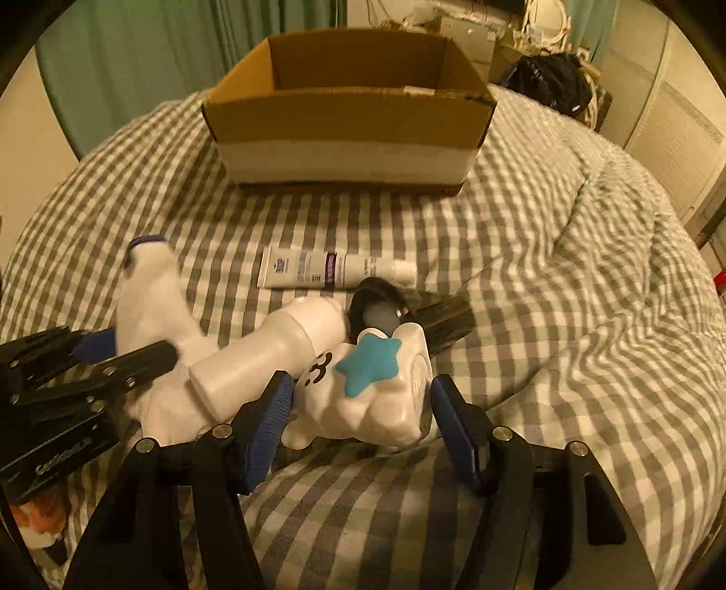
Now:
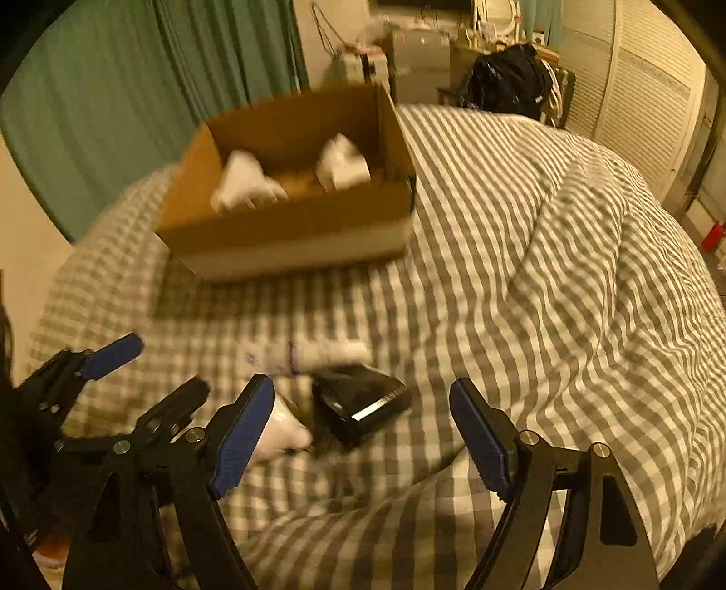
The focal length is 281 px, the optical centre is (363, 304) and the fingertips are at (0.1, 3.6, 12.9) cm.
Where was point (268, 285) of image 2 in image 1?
[309, 196]
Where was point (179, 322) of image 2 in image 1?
[197, 223]
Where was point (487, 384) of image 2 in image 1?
[545, 320]
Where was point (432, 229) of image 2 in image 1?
[486, 177]
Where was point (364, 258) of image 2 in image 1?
[420, 183]
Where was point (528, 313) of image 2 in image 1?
[578, 267]
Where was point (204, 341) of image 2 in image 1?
[225, 245]
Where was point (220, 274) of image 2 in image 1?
[259, 172]
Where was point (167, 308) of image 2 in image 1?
[184, 209]
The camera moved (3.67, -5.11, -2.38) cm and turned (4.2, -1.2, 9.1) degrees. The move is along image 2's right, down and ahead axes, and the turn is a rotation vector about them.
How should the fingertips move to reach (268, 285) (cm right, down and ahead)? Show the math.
Same point in image 1: (309, 196)
Lens distortion: too large to triangulate
Depth by eye: about 26.7 cm
Right of the camera: about -9.4 cm
Down from the camera: about -1.9 cm
Offset = (right, down, depth) - fingertips = (-9.4, -1.9, 26.7) - (0.1, 3.6, 12.9) = (-9.5, -5.5, 13.8) cm
Is that point where the fingertips would close? no
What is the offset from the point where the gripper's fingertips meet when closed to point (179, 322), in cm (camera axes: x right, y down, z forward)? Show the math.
Same point in image 1: (197, 223)
Lens distortion: too large to triangulate
Depth by eye: about 24.4 cm
Right of the camera: about -19.0 cm
Down from the camera: about 1.9 cm
Offset = (right, down, depth) - fingertips = (-19.0, 1.9, 24.4) - (0.1, 3.6, 12.9) = (-19.1, -1.7, 11.5) cm
Is that point where the fingertips would close? no
